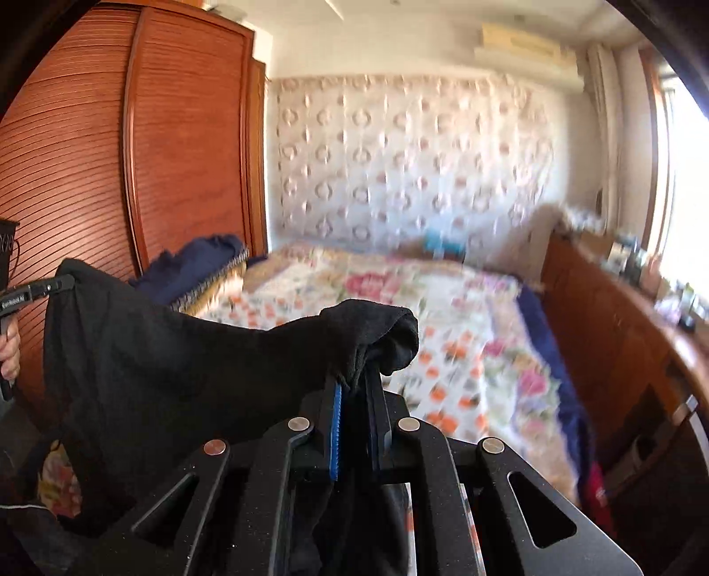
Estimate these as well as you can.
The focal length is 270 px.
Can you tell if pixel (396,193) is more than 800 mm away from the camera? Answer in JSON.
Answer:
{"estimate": true}
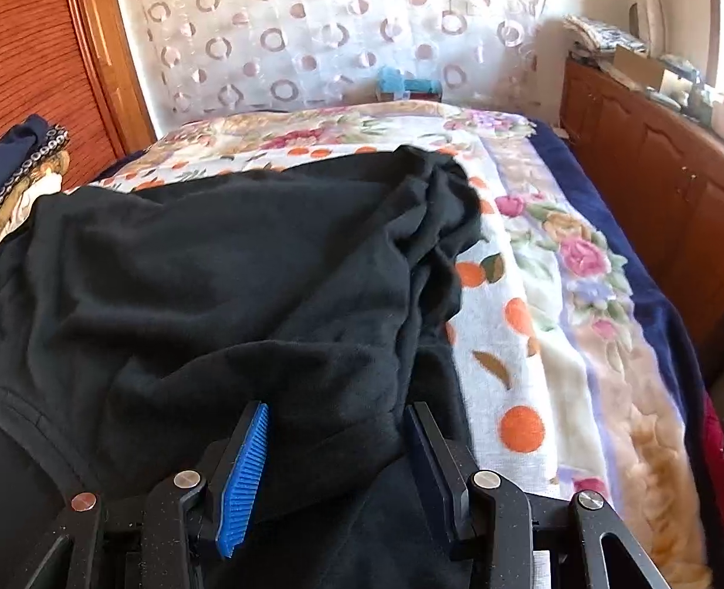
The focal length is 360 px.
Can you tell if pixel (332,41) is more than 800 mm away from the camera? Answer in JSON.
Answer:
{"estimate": true}
